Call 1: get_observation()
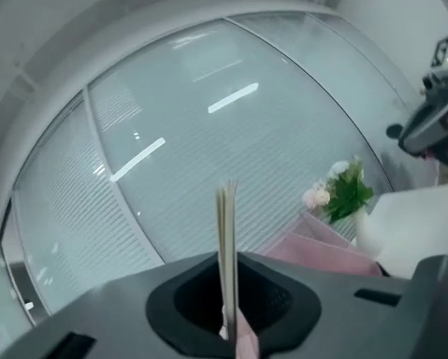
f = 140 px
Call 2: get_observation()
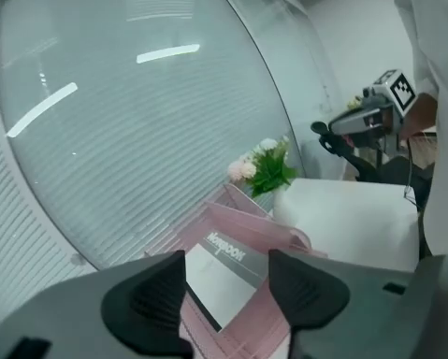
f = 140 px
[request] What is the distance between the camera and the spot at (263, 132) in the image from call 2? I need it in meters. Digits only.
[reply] 0.651
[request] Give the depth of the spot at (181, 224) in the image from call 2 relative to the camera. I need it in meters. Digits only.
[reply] 0.415
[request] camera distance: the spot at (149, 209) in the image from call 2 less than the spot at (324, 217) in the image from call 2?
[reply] Yes
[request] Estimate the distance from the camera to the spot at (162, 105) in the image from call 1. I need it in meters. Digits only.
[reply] 0.584
